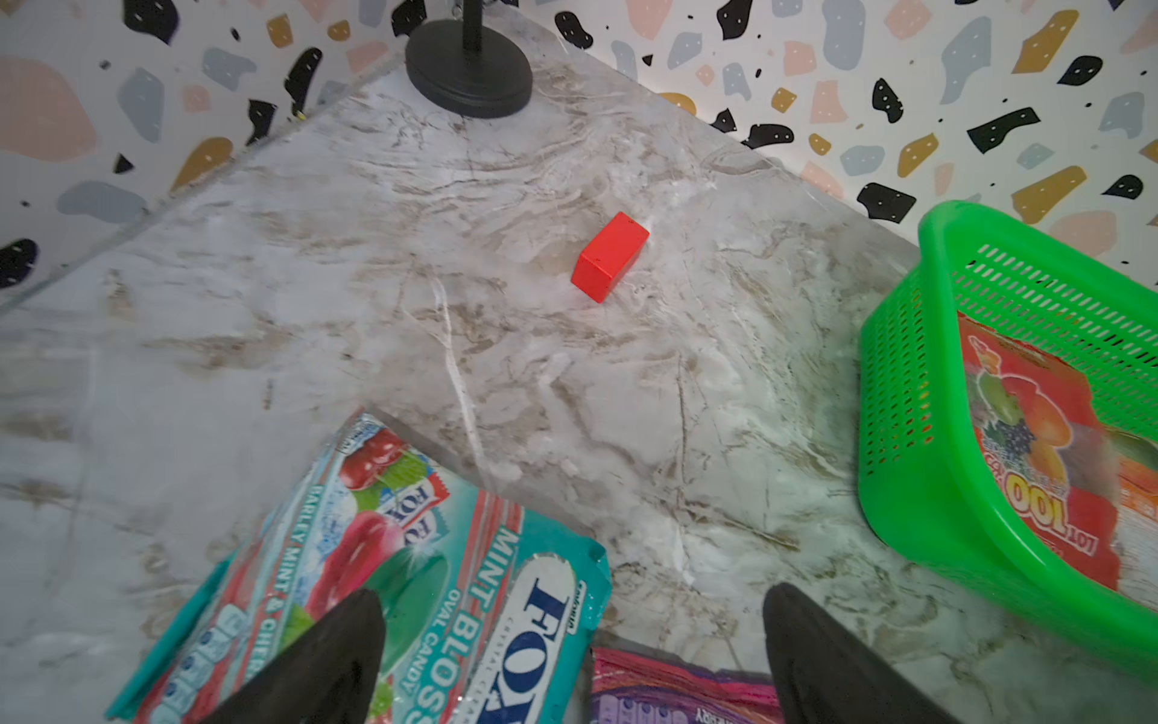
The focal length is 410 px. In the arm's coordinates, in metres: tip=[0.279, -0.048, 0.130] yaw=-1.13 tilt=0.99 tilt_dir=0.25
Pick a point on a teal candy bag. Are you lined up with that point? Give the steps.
Teal candy bag: at (492, 586)
Where the gripper would land if lowered vertically: (513, 610)
Offset right in the picture ≈ -0.010 m
Offset up in the picture ≈ 0.008 m
Picture right, in the arm's axes = (cos(yaw), sin(yaw)) = (cos(-1.13), sin(-1.13)) = (0.427, -0.904)
Picture up, in the arm's axes = (-sin(yaw), cos(yaw)) = (0.904, 0.427)
Move = offset right · picture right + offset up · picture up = -0.010 · (0.427, -0.904) + 0.008 · (0.904, 0.427) = (0.003, 0.012) m
Target = tip + move = (0.279, -0.048) + (0.003, 0.012) = (0.282, -0.036) m
Distance to move = √(0.003² + 0.012²) = 0.012 m
Lined up (within 0.02 m)? 0.012 < 0.02, so yes
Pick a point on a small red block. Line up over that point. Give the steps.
Small red block: at (608, 254)
Where the gripper would land if lowered vertically: (513, 610)
Offset right in the picture ≈ 0.051 m
Offset up in the picture ≈ 0.199 m
Picture right, in the arm's axes = (cos(yaw), sin(yaw)) = (cos(-1.13), sin(-1.13)) = (0.427, -0.904)
Picture up, in the arm's axes = (-sin(yaw), cos(yaw)) = (0.904, 0.427)
Move = offset right · picture right + offset up · picture up = 0.051 · (0.427, -0.904) + 0.199 · (0.904, 0.427) = (0.202, 0.039) m
Target = tip + move = (0.279, -0.048) + (0.202, 0.039) = (0.481, -0.009) m
Distance to move = √(0.202² + 0.039²) = 0.206 m
Already lined up (within 0.02 m)? 0.206 ≥ 0.02, so no
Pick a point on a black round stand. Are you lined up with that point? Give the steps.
Black round stand: at (468, 69)
Where the gripper would land if lowered vertically: (513, 610)
Offset right in the picture ≈ -0.063 m
Offset up in the picture ≈ 0.378 m
Picture right, in the arm's axes = (cos(yaw), sin(yaw)) = (cos(-1.13), sin(-1.13)) = (0.427, -0.904)
Picture up, in the arm's axes = (-sin(yaw), cos(yaw)) = (0.904, 0.427)
Move = offset right · picture right + offset up · picture up = -0.063 · (0.427, -0.904) + 0.378 · (0.904, 0.427) = (0.315, 0.218) m
Target = tip + move = (0.279, -0.048) + (0.315, 0.218) = (0.594, 0.170) m
Distance to move = √(0.315² + 0.218²) = 0.383 m
Lined up (within 0.02 m)? 0.383 ≥ 0.02, so no
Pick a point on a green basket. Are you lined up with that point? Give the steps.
Green basket: at (995, 269)
Where the gripper would land if lowered vertically: (513, 610)
Offset right in the picture ≈ 0.338 m
Offset up in the picture ≈ 0.209 m
Picture right, in the arm's axes = (cos(yaw), sin(yaw)) = (cos(-1.13), sin(-1.13)) = (0.427, -0.904)
Picture up, in the arm's axes = (-sin(yaw), cos(yaw)) = (0.904, 0.427)
Move = offset right · picture right + offset up · picture up = 0.338 · (0.427, -0.904) + 0.209 · (0.904, 0.427) = (0.333, -0.216) m
Target = tip + move = (0.279, -0.048) + (0.333, -0.216) = (0.612, -0.264) m
Distance to move = √(0.333² + (-0.216)²) = 0.397 m
Lined up (within 0.02 m)? 0.397 ≥ 0.02, so no
